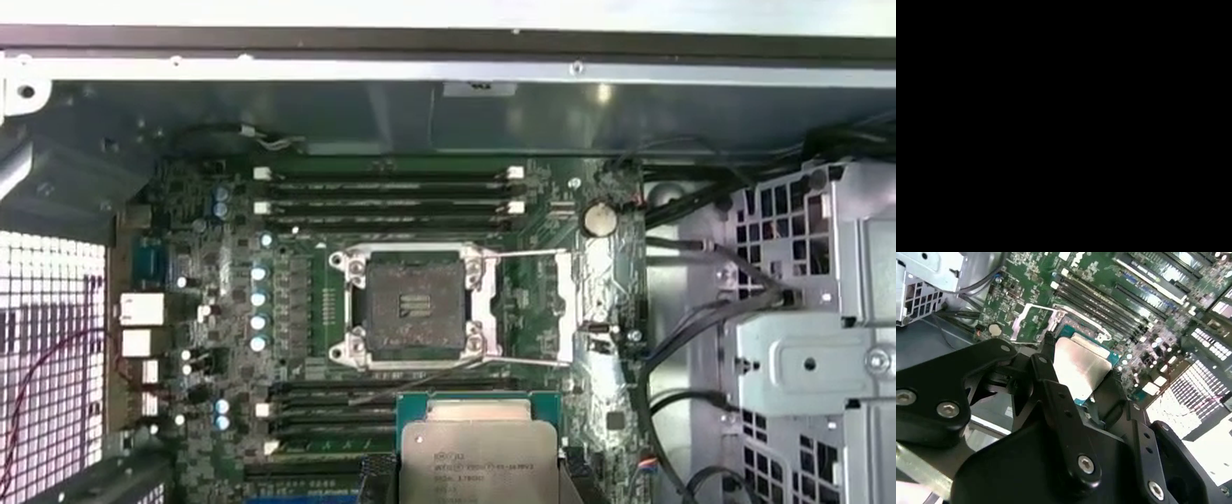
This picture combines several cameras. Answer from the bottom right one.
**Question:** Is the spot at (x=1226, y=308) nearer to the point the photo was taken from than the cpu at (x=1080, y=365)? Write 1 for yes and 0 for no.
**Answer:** 0

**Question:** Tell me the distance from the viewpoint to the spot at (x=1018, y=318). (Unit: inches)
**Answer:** 10.4

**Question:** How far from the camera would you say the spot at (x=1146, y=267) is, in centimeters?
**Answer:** 21.4

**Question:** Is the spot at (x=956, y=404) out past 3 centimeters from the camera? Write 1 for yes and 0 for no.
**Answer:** 1

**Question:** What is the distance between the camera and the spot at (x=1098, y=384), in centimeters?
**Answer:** 15.4

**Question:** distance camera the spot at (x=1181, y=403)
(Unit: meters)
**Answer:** 0.286

